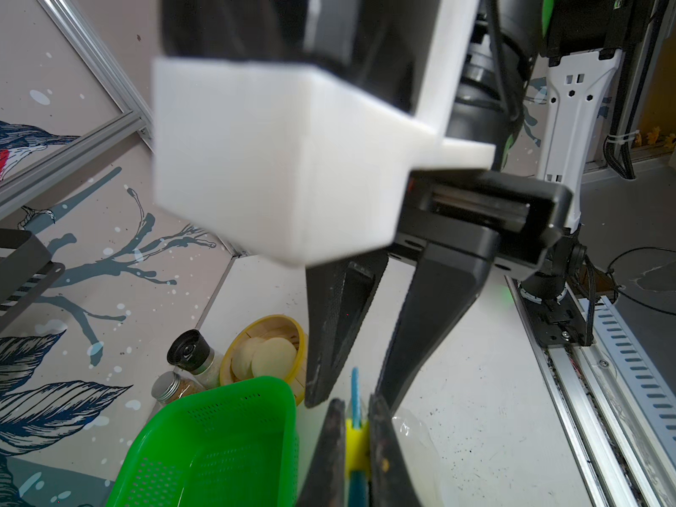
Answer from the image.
How far is the surface at (97, 407) from me, looking through this camera, in cm? Number only.
=> 56.6
How far is the surface at (266, 464) from me, looking through this camera, in cm? Number only.
=> 45.4
How far is the surface at (532, 181) from me, looking through this camera, in cm? Number only.
=> 9.2
How far is the surface at (21, 138) from me, looking through this camera, in cm? Number only.
=> 52.1
